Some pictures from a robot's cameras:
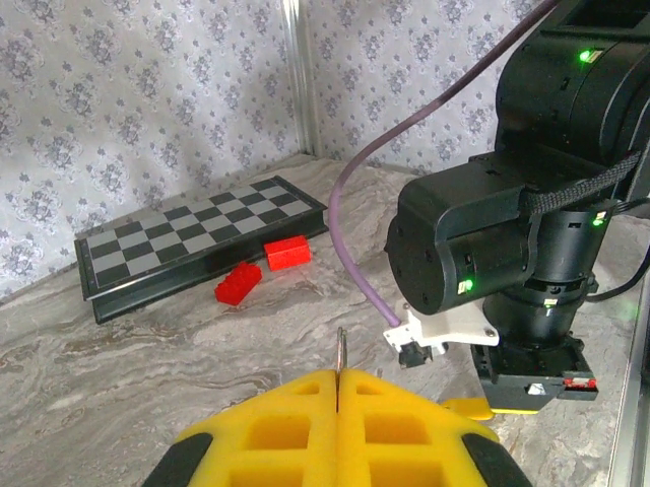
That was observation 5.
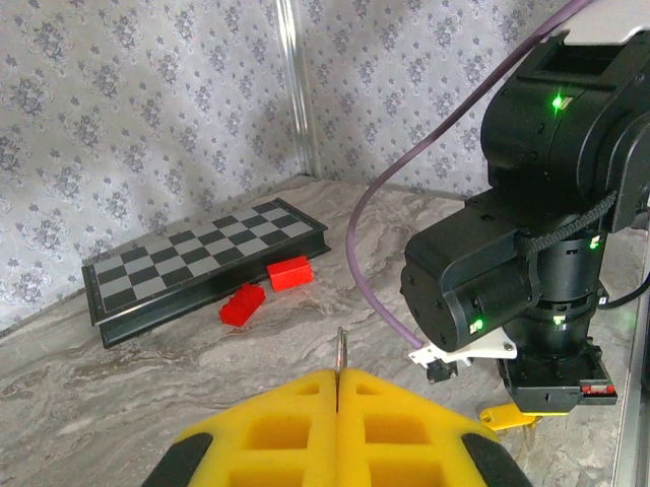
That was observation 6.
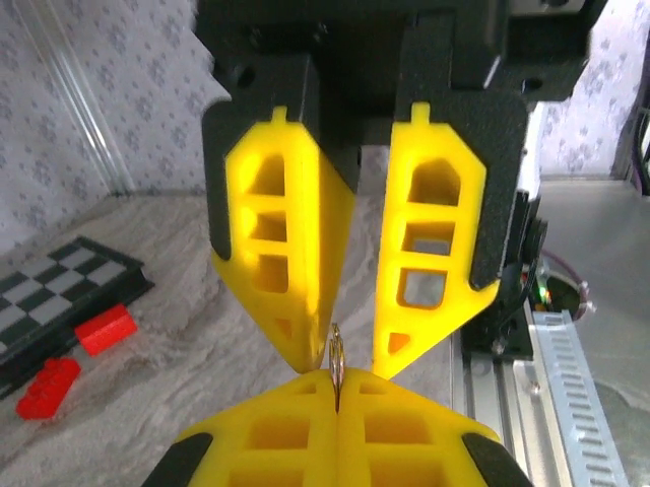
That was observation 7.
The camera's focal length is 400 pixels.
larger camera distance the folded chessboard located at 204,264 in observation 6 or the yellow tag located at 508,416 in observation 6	the folded chessboard
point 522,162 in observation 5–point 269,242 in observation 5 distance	0.430 meters
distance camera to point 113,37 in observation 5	0.620 meters
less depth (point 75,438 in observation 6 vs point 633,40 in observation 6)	point 633,40 in observation 6
